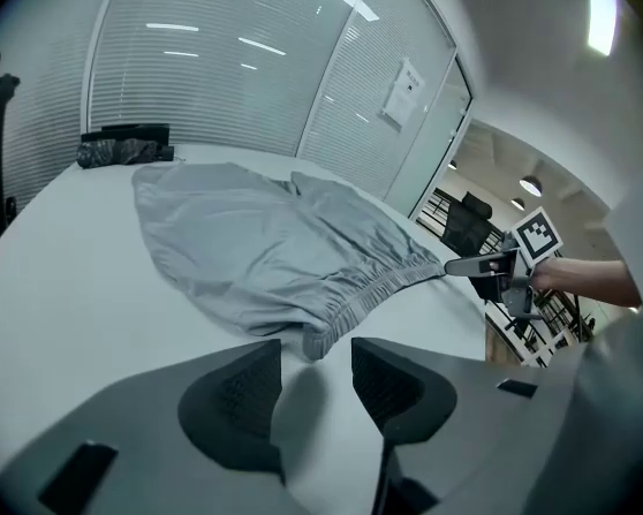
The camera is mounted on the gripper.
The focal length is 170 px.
Where along the depth axis is pixel <343, 204>, counting from the camera?
Answer: 40.7 cm
What depth would a depth sensor at the camera report for pixel <188, 232>?
Answer: 16.1 cm
Calculate the distance from pixel <327, 263> to pixel <219, 130>.
Answer: 84.6 cm
